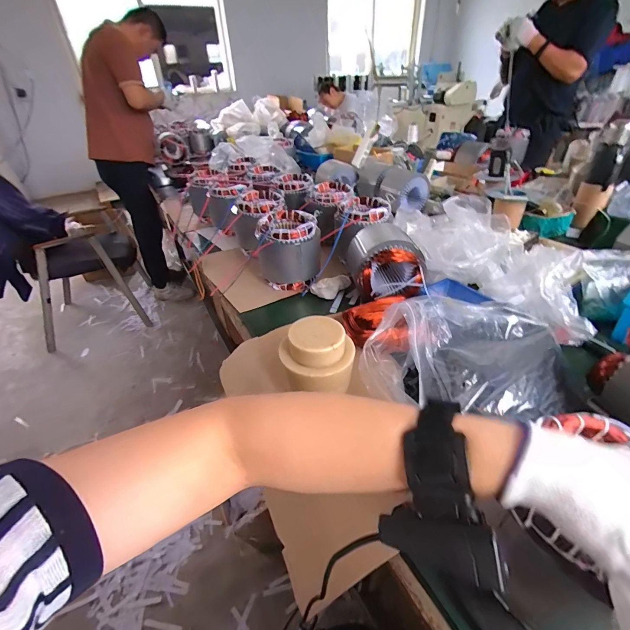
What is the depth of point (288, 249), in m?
0.79
